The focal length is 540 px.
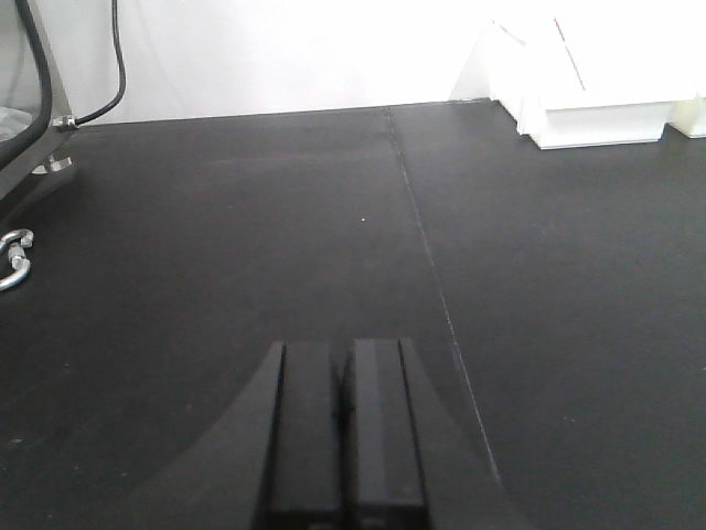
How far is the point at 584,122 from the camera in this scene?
22.77 inches

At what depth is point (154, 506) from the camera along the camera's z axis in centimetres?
6.7

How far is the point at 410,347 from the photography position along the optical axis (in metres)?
0.108

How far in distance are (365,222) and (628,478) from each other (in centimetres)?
29.0

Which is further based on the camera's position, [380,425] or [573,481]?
[573,481]

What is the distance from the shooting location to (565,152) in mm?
590

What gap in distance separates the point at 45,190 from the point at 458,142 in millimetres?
467

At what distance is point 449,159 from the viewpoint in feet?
1.966

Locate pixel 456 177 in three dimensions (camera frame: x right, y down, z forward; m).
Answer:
(0.119, -0.064, 0.562)

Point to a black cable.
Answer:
[44,105]

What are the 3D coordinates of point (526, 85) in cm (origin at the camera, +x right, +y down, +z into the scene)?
(20.7, -17.1, 60.7)

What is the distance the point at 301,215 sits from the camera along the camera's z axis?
0.513 meters

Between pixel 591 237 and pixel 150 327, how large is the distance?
0.350 m

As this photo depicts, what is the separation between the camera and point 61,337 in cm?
38.0

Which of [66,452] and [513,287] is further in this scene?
[513,287]

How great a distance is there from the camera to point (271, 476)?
0.077 m

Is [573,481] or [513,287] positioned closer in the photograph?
[573,481]

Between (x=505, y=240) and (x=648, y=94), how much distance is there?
244mm
